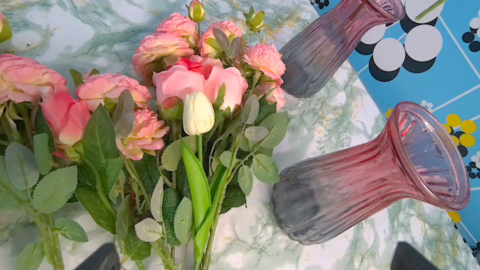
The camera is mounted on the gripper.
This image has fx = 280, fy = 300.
**Quick check: is the end effector to the left of the ribbed pink vase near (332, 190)? Return JSON.**
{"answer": true}

**After the gripper moves 9cm in its pointing direction, are the fingertips short of the point level with the ribbed pink vase? Return JSON.**
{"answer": true}

**To put the pink bloom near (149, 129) where the ribbed pink vase is, should it go right or left in the photo? Return JSON.**
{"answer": "right"}

**Picture the camera frozen in place: which way must the broad green leaf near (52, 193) move to reach the horizontal centre of the image? Return JSON.**
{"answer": "right"}

**To land on the pink bloom, should the ribbed pink vase move up or down on screen? Return JSON.**
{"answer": "up"}

